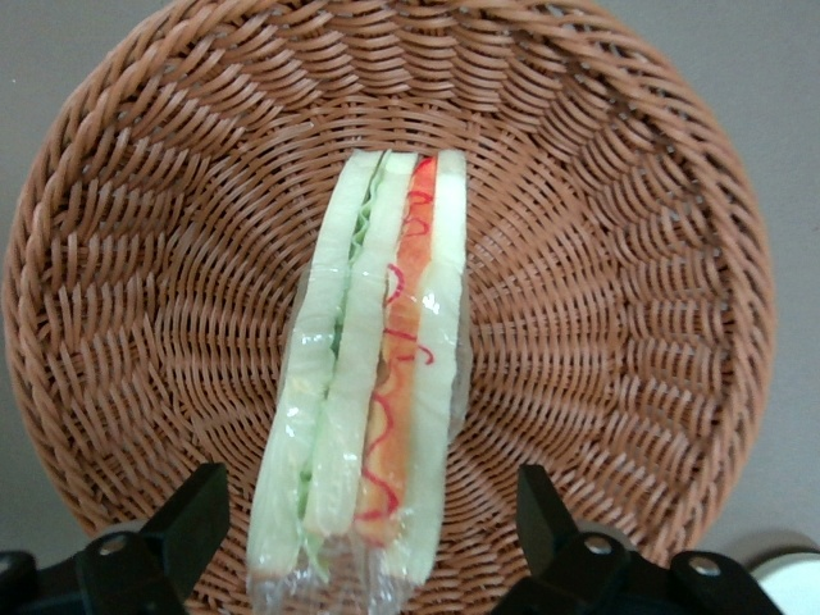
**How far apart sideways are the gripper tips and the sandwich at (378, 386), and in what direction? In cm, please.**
right: 0.2 centimetres

